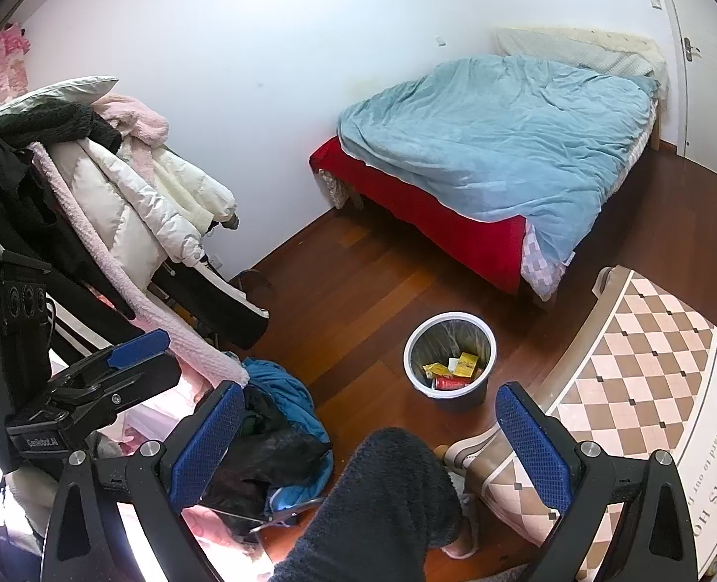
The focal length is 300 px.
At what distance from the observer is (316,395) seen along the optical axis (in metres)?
1.152

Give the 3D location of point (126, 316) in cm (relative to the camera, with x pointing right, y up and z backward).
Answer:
(-54.4, -5.7, -55.6)

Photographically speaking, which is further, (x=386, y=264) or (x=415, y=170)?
(x=386, y=264)

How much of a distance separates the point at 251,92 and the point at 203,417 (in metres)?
1.822

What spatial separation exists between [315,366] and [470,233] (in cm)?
81.6

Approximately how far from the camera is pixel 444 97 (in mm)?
1510

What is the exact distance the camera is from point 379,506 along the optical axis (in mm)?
368

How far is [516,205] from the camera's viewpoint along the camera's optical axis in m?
0.700

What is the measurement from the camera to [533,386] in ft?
2.744

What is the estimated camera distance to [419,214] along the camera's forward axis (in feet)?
4.071

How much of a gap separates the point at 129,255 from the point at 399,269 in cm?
115.7

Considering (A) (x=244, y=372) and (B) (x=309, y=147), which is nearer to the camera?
(A) (x=244, y=372)

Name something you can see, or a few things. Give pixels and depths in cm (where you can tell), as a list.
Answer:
- red can [449,383]
- rack [101,199]
- white-rimmed trash bin [449,356]: 91.3 cm

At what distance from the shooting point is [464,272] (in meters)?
1.282

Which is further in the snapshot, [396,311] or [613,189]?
[396,311]

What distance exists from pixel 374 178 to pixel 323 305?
66.5 cm

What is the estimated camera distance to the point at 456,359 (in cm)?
89.5

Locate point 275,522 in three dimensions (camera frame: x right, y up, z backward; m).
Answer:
(-0.271, -0.728, -0.728)
